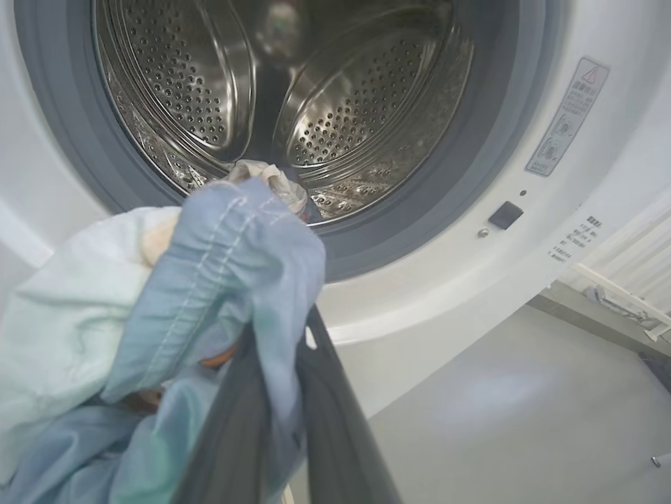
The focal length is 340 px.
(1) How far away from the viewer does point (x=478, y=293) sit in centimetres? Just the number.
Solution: 34.4
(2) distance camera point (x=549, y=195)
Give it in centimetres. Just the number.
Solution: 29.5
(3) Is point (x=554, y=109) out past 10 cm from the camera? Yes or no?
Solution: Yes
